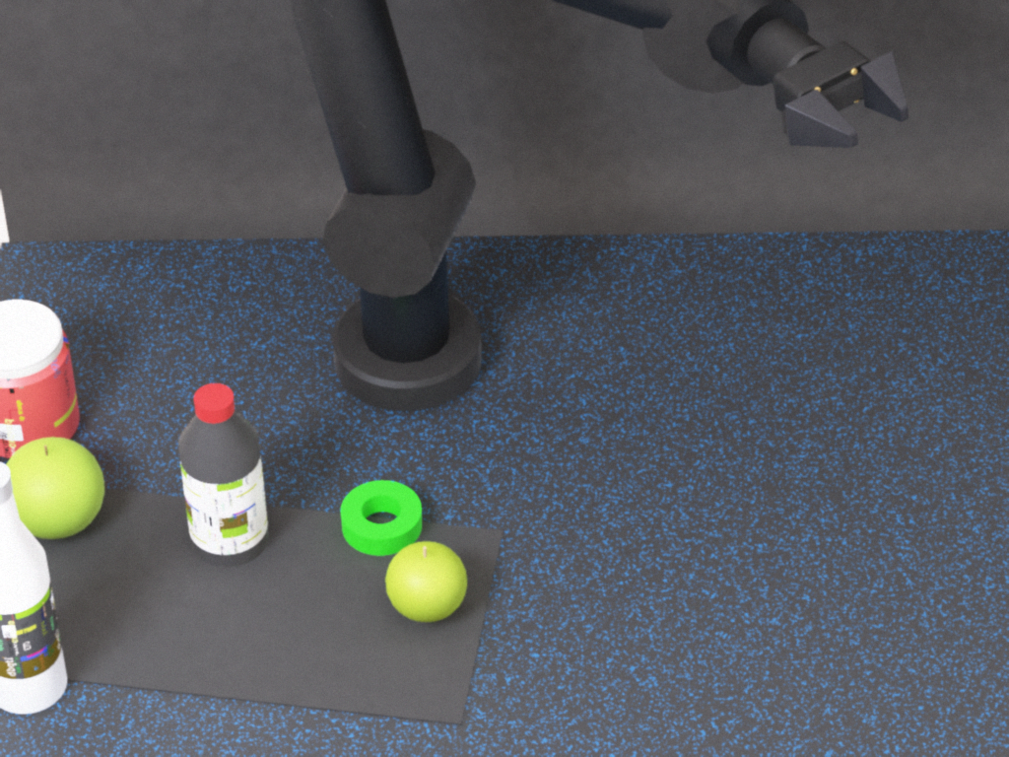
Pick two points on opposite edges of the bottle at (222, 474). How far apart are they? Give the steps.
True size ≈ 6.2 cm
Edge pixels: (182, 479), (261, 470)
Size in the image = √((261 − 182)² + (479 − 470)²) = 80 px
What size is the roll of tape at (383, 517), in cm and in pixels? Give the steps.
True size ≈ 6.3 cm
Edge pixels: (342, 517), (421, 517)
Size in the image = 421 − 342 = 79 px
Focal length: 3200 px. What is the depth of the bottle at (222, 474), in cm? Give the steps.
Depth = focal length × true size / size in the image = 3200 × 6.2 / 80 = 248.0 cm
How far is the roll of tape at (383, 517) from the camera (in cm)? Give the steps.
Depth = focal length × true size / size in the image = 3200 × 6.3 / 79 = 255.2 cm
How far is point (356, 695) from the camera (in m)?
2.448
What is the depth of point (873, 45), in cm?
277.1
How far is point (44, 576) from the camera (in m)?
2.365
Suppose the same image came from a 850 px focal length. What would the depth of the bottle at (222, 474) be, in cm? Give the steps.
Depth = focal length × true size / size in the image = 850 × 6.2 / 80 = 65.9 cm
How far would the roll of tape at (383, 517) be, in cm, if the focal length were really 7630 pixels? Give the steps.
Depth = focal length × true size / size in the image = 7630 × 6.3 / 79 = 608.5 cm
